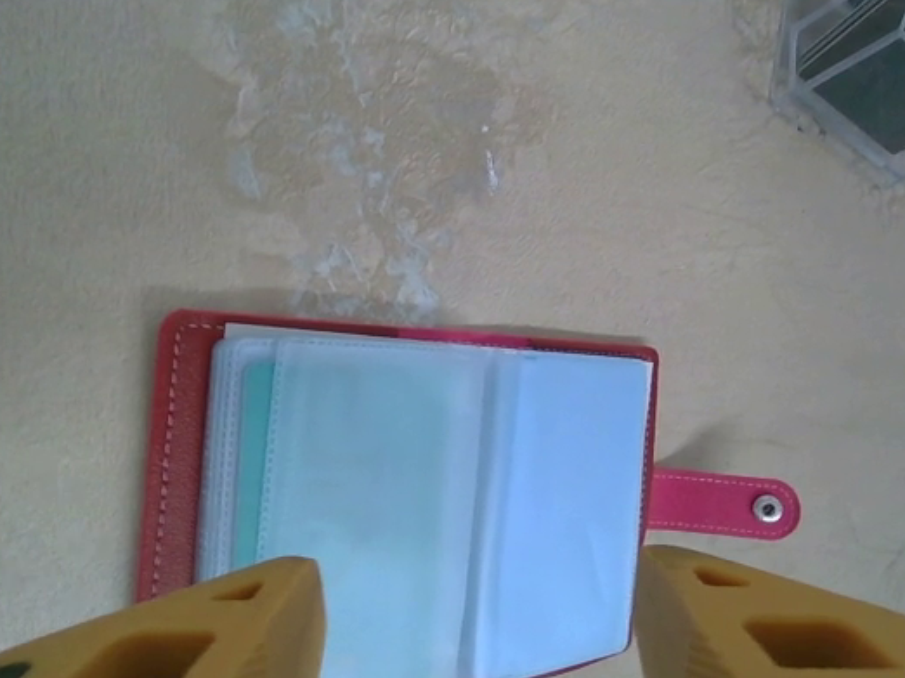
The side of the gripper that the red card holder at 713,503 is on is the right.
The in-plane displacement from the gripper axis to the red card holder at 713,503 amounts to 3 inches to the right and 3 inches down.
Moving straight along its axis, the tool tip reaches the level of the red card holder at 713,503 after 5 inches.
